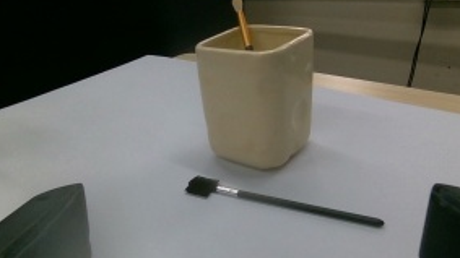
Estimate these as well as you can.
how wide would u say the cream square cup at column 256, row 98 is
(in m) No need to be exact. around 0.10 m
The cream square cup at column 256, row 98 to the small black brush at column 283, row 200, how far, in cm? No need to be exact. around 8 cm
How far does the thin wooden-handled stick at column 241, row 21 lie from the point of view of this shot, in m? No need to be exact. around 0.33 m
